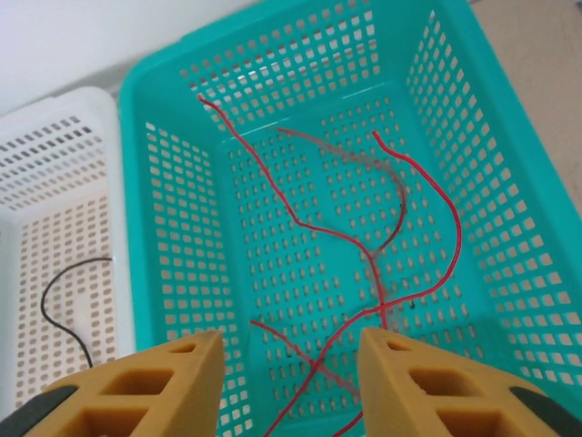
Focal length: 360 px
From the camera, how far is the spot at pixel (39, 360) in cm?

36.1 cm

From the camera, how far is the spot at pixel (157, 276) in cm?

24.9 cm

From the camera, how far is the spot at pixel (225, 350) in cm?

28.7 cm

From the camera, how far is the spot at pixel (48, 320) in cm?

36.3 cm

From the camera, how far is the spot at pixel (107, 62) in cm?

42.1 cm

